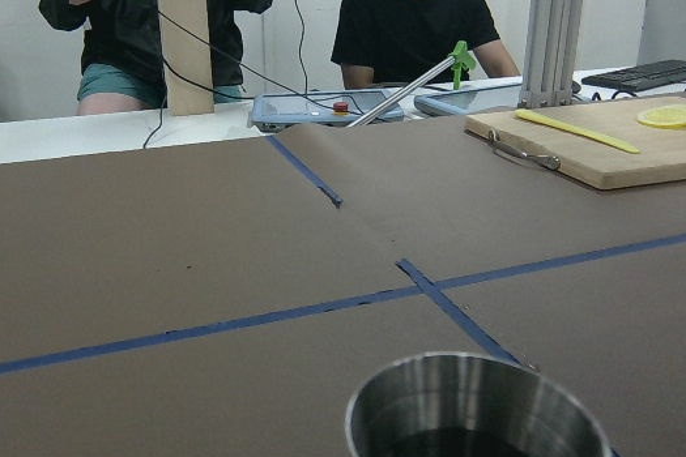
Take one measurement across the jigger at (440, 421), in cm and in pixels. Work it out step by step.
Physical span ≈ 6.4 cm
Opposite edges: (345, 421), (599, 421)
Span in the image = 599 - 345 = 254 px
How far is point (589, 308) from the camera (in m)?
0.368
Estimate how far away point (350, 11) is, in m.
1.786
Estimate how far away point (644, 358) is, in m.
0.321
